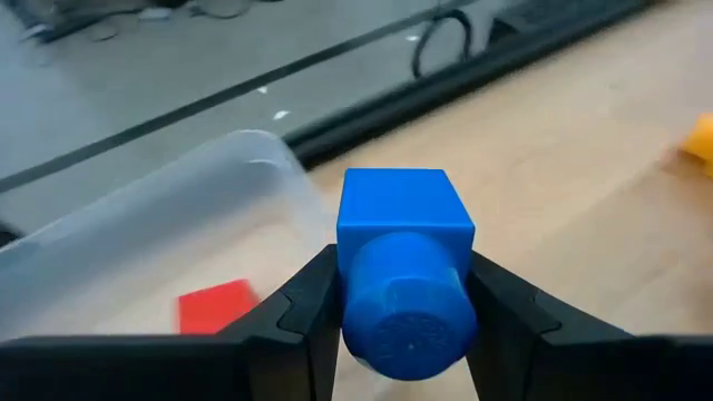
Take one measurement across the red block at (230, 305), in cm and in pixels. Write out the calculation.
True size ≈ 3.4 cm
Edge pixels: (179, 319), (258, 298)
Size in pixels = sqrt((258 - 179)^2 + (319 - 298)^2) = 82 px
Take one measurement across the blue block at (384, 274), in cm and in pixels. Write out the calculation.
True size ≈ 2.9 cm
Edge pixels: (341, 275), (466, 273)
Size in pixels = sqrt((466 - 341)^2 + (275 - 273)^2) = 125 px
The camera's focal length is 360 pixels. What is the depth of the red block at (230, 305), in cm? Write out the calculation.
Distance = focal length * true size / size in pixels = 360 * 3.4 / 82 = 14.9 cm
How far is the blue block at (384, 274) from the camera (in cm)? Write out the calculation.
Distance = focal length * true size / size in pixels = 360 * 2.9 / 125 = 8.4 cm
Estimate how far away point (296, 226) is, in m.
0.21
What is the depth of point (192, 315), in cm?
15.4
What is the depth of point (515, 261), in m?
0.20
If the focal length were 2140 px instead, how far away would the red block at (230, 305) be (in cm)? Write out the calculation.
Distance = focal length * true size / size in pixels = 2140 * 3.4 / 82 = 88.7 cm
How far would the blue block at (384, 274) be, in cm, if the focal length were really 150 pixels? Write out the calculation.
Distance = focal length * true size / size in pixels = 150 * 2.9 / 125 = 3.5 cm
